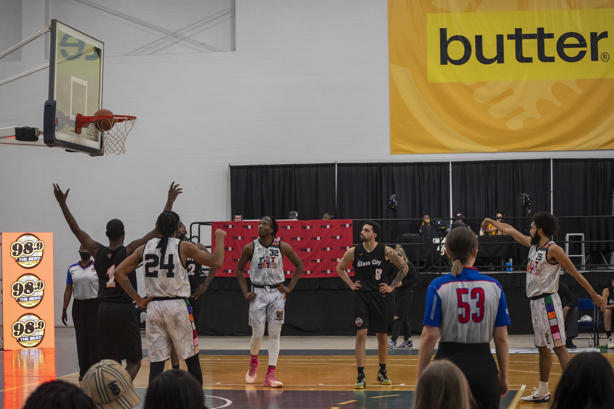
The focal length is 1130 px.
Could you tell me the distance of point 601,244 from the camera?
28.1 meters

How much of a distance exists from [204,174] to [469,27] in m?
8.28

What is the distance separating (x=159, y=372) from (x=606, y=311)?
1192cm

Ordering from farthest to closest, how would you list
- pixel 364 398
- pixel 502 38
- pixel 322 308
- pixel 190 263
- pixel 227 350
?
pixel 502 38, pixel 322 308, pixel 227 350, pixel 190 263, pixel 364 398

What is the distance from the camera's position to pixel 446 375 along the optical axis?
14.2 feet

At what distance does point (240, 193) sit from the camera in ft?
102

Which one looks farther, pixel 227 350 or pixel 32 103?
pixel 32 103

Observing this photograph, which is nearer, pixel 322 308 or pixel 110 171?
pixel 322 308

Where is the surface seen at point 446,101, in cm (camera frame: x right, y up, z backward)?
(368, 272, -2967)

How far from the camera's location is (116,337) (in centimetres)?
1113

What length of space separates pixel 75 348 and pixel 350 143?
11230 millimetres

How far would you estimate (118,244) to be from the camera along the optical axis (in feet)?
38.4

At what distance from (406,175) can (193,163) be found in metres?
5.94

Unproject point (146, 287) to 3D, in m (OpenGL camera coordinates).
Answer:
(-1.42, -0.73, -9.96)

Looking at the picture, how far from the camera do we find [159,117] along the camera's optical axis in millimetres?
31656

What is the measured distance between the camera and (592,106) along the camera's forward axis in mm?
29109

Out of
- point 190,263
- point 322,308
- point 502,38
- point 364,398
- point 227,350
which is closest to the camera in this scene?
point 364,398

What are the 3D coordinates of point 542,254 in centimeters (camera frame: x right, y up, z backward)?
(245, -52, -1172)

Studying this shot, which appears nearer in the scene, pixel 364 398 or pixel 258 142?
pixel 364 398

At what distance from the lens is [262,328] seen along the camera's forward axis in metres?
14.5

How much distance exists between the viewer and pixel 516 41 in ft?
97.1

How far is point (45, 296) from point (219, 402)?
11.5 metres

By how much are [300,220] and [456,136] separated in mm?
6038
